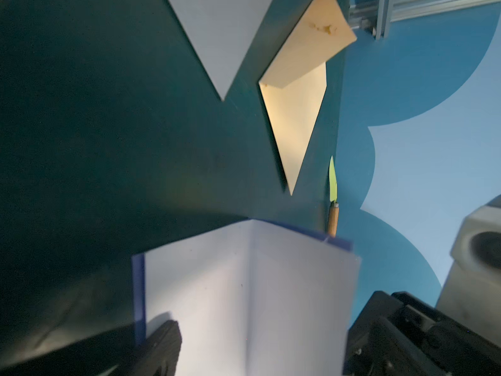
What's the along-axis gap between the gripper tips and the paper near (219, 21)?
About 6 cm
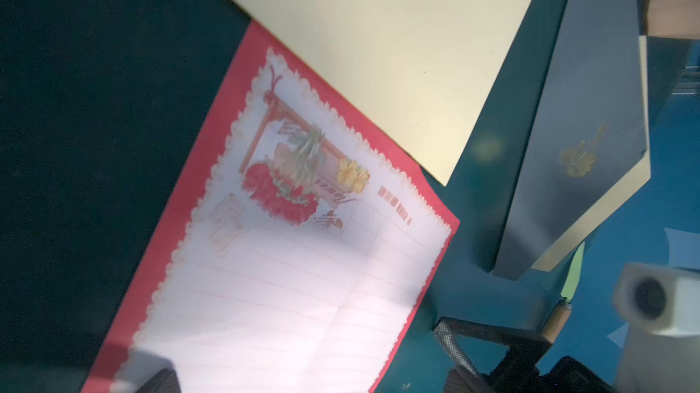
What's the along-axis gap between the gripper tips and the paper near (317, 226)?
About 4 cm
